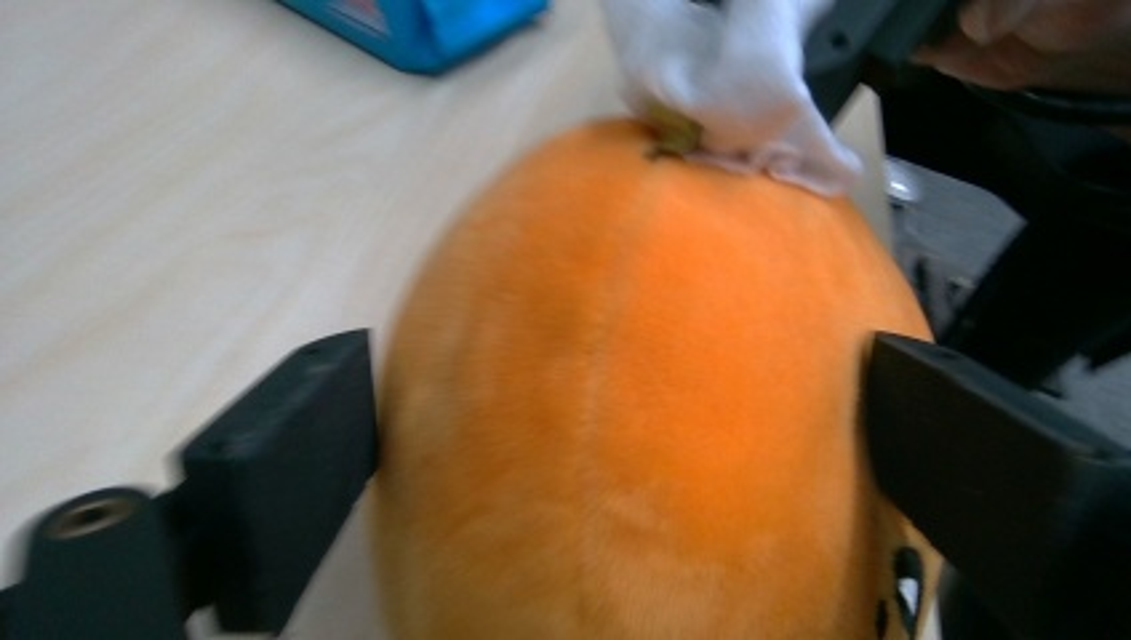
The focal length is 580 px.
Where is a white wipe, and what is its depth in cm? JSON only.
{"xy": [734, 73], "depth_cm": 9.4}
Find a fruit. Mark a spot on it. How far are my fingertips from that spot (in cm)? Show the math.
Where the fingertips would meet: at (614, 358), depth: about 11.4 cm
Fruit: at (641, 401), depth: about 8.4 cm
Forward = object depth - fingertip depth = 8.4 - 11.4 = -3.0 cm
Right of the fingertips: about 0.1 cm
Down from the fingertips: about 0.4 cm
Total distance = sqrt(forward^2 + right^2 + down^2) = sqrt((-3.0)^2 + 0.1^2 + 0.4^2) = 3.0 cm
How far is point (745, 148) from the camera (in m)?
0.101
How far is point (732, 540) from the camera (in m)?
0.075
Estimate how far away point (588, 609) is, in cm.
7.7
